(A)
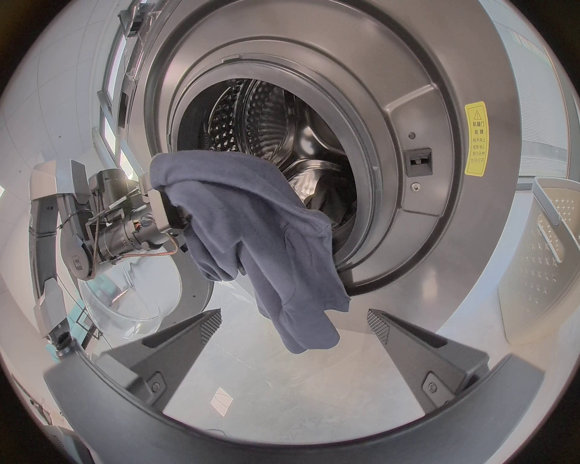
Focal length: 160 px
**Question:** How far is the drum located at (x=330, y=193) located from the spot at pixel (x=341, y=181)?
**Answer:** 50 mm.

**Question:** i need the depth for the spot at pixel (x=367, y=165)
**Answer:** 111 mm.

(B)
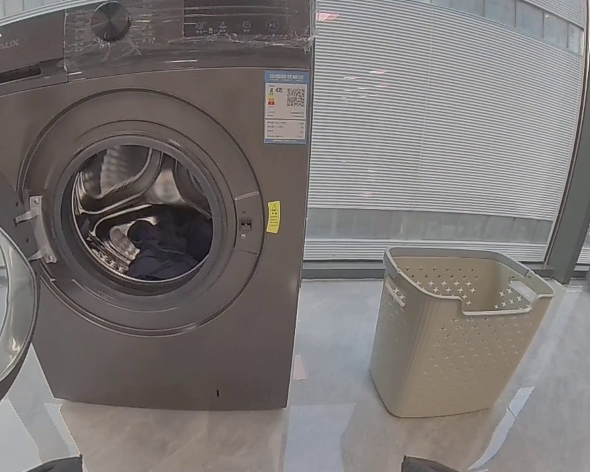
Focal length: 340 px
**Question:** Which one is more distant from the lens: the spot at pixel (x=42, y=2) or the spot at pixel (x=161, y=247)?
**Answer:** The spot at pixel (x=42, y=2).

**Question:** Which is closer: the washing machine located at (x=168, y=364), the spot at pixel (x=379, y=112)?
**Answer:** The washing machine located at (x=168, y=364).

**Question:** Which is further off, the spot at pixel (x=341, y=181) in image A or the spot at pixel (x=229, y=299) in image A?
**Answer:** The spot at pixel (x=229, y=299) in image A.

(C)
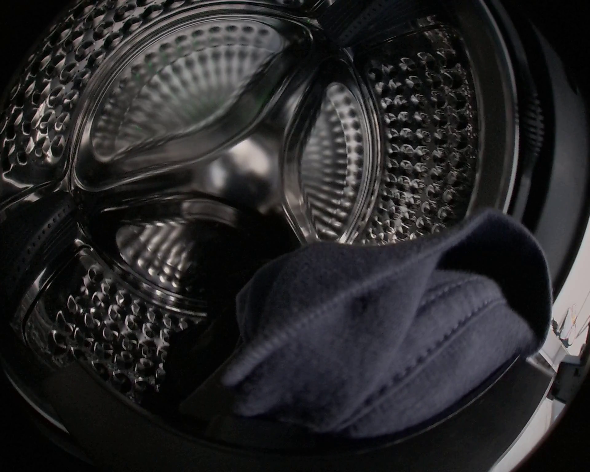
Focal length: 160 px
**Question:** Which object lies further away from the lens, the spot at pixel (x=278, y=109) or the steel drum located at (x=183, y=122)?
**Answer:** The spot at pixel (x=278, y=109).

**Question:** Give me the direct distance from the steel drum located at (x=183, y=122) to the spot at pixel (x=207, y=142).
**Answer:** 37 mm.

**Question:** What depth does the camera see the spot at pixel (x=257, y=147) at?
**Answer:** 158 mm.

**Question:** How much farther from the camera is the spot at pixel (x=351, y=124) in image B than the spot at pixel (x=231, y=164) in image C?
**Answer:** 1131 mm.

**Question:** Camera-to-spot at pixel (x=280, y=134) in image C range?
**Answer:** 163 mm.

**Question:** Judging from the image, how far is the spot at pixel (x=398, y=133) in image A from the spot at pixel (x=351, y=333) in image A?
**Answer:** 511 mm.

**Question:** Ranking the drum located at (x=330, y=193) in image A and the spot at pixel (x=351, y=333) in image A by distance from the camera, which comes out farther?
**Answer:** The spot at pixel (x=351, y=333) in image A.

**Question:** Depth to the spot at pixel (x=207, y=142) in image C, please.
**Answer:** 135 mm.

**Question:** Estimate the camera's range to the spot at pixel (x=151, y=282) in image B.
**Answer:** 663 mm.

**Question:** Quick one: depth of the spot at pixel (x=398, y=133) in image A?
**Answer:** 87 mm.

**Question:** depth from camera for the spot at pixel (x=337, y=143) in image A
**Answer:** 352 mm.

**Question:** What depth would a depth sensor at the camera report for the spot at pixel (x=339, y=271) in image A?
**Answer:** 228 mm.

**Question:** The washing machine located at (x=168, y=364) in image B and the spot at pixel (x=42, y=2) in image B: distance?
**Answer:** 1360 mm.

